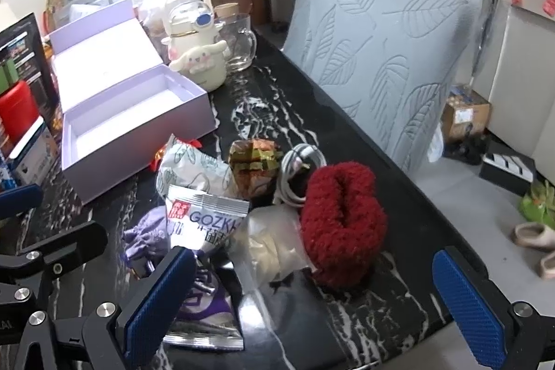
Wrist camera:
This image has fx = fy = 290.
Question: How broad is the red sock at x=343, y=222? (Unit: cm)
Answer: Around 6.5 cm.

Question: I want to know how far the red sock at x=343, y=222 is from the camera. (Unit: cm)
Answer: Around 21.0 cm.

